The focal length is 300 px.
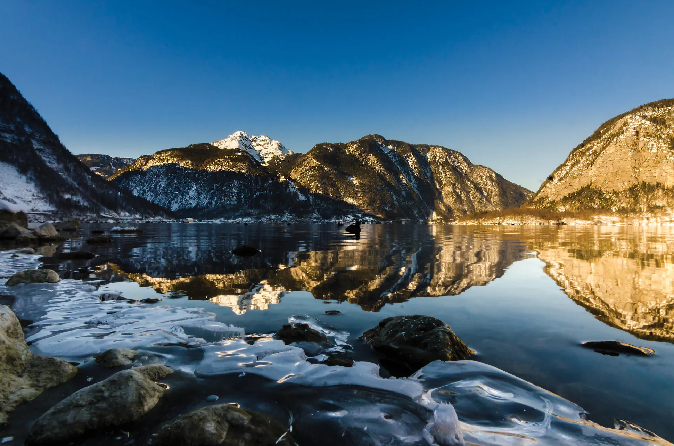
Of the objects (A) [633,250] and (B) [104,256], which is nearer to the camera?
(B) [104,256]

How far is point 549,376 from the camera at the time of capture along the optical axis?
5.49 metres

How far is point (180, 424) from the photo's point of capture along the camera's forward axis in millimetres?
3233

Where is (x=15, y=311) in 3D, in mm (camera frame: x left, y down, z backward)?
(8856, 2442, -8122)

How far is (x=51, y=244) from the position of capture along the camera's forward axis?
30.0m

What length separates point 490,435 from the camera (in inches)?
147

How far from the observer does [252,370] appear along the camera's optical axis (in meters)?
5.29

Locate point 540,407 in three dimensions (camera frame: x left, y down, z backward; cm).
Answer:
(-290, 265, -441)

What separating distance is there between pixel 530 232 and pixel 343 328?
7588 cm

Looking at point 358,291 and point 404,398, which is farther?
point 358,291

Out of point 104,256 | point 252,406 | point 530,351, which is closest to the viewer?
point 252,406

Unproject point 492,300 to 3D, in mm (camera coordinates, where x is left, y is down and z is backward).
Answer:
(-5381, 2712, -10650)

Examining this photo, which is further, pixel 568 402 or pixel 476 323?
pixel 476 323

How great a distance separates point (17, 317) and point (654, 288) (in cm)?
2059

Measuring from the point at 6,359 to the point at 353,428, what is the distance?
513 centimetres

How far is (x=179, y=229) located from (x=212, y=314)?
7611 centimetres

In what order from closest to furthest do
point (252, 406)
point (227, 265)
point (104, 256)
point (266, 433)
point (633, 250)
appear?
point (266, 433)
point (252, 406)
point (227, 265)
point (104, 256)
point (633, 250)

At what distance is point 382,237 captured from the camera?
50.3 meters

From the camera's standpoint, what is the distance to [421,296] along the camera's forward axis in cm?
1118

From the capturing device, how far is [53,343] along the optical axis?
621 cm

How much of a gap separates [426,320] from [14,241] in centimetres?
4274

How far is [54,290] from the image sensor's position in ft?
34.4

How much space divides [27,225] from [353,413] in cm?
6231
